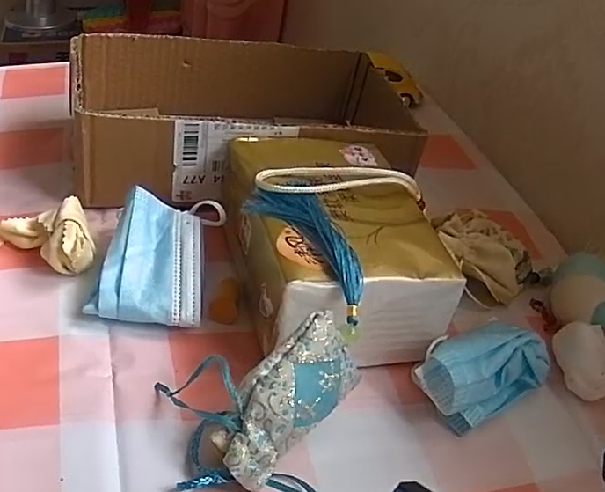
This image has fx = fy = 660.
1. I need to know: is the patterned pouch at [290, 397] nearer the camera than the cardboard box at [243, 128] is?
Yep
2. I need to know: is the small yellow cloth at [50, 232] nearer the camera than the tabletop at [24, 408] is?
Nope
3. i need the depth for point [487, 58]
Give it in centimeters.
57.3 centimeters
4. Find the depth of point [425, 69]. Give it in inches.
26.5 inches
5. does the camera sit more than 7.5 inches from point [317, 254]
Yep
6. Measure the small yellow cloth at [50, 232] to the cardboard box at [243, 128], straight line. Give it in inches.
5.1 inches
